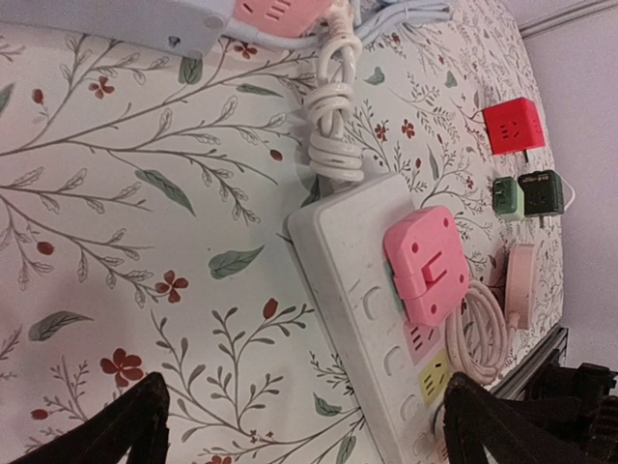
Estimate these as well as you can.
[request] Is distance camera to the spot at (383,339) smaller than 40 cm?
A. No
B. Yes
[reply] B
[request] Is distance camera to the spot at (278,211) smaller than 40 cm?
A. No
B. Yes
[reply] B
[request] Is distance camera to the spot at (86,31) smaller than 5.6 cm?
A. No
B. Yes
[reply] A
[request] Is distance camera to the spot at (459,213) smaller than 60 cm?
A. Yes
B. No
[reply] A
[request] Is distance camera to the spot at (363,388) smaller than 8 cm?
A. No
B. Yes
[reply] A
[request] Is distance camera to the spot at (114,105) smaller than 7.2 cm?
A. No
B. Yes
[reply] A
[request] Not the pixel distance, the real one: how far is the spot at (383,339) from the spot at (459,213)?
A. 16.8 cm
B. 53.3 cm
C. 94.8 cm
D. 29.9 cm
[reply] A
